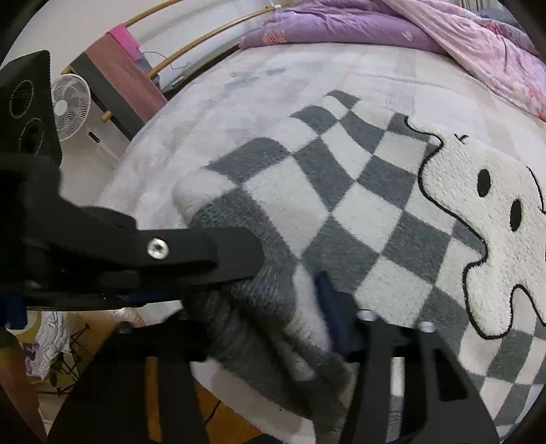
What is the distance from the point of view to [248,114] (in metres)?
0.365

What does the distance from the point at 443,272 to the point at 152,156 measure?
0.548 meters

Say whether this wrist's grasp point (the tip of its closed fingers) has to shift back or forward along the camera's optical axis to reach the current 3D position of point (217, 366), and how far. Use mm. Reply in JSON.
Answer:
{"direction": "forward", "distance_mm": 41}

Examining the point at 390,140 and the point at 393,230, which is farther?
the point at 390,140

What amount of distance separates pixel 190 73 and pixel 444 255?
5.637 ft

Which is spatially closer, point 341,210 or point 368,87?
point 341,210

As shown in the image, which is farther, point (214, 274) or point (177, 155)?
point (177, 155)

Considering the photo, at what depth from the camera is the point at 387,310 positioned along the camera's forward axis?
116 millimetres

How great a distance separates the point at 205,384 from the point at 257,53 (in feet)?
2.959

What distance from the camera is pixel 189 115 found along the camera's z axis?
455mm

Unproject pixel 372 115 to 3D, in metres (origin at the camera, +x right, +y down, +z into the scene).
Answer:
(0.109, -0.116, 0.190)

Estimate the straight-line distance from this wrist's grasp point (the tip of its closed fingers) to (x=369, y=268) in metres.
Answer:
0.065

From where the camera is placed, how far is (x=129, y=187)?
1.296 feet

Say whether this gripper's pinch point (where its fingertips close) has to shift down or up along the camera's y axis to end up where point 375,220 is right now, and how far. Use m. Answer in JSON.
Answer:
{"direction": "up", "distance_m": 0.038}

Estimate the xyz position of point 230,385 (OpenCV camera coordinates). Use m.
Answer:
(-0.041, 0.160, 0.157)

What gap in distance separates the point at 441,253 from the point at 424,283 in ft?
0.096

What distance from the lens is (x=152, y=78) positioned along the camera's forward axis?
98.2 centimetres

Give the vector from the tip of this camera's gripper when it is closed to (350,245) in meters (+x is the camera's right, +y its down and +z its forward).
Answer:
(0.053, -0.020, 0.012)

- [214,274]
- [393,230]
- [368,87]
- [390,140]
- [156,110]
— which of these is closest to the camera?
[214,274]

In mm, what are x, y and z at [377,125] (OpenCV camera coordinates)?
(109, -100, 184)

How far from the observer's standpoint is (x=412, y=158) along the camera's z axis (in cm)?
16.1

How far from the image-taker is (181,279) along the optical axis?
0.064 metres

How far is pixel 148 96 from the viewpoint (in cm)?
99.2

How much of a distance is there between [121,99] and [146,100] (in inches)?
7.03

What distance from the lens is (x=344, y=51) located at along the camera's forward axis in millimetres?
426

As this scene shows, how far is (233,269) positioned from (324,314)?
0.043 m

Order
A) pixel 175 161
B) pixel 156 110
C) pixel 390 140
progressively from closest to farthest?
1. pixel 390 140
2. pixel 175 161
3. pixel 156 110
